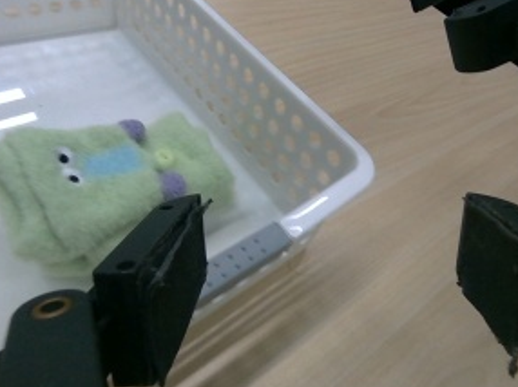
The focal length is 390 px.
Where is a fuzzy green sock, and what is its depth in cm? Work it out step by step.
Pixel: (76, 181)
Edge pixels: (5, 223), (198, 128)
Span in pixels = √((198 - 5)² + (223 - 128)²) = 215 px
Actual span ≈ 10.6 cm
Depth = focal length × actual span / span in pixels = 390 × 10.6 / 215 = 19.2 cm
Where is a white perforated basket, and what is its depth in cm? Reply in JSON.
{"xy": [105, 47], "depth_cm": 32.3}
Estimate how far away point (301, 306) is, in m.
0.23
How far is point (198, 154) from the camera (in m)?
0.23
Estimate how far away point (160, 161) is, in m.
0.21
